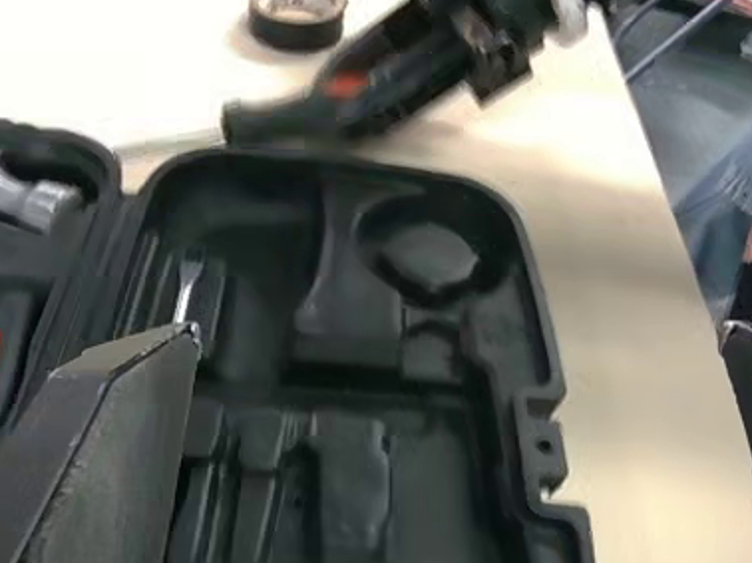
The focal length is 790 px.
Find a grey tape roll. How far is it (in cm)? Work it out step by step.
Pixel: (297, 14)
Edges: (249, 6), (341, 23)
Span in the image = √((341 − 249)² + (23 − 6)²) = 94 px
Actual span ≈ 4.4 cm
Depth = focal length × actual span / span in the image = 790 × 4.4 / 94 = 37.0 cm
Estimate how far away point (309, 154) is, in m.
0.295
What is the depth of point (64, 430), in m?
0.069
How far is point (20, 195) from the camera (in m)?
0.266
